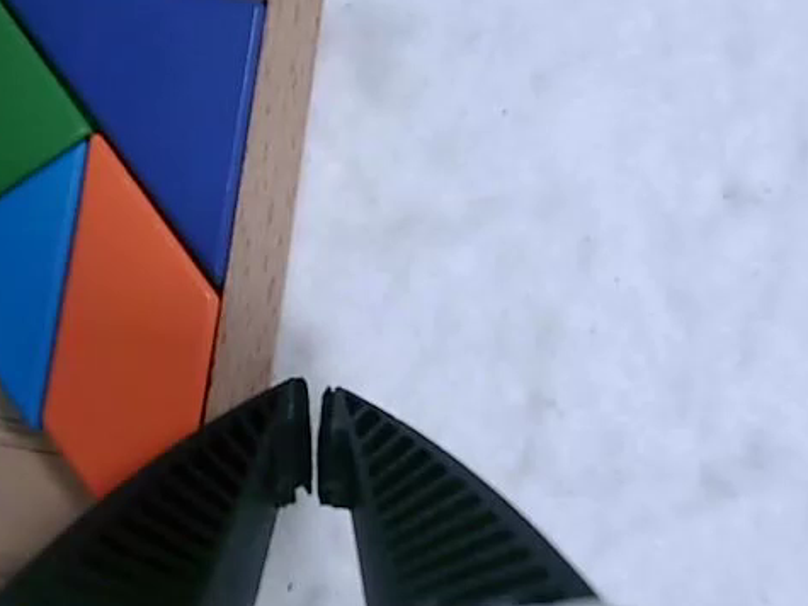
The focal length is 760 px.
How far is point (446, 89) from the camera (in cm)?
14.5
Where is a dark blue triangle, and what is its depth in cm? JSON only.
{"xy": [150, 94], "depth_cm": 13.6}
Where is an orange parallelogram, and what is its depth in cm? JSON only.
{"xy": [130, 327], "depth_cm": 13.3}
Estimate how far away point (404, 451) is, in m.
0.112
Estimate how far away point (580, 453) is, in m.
0.142
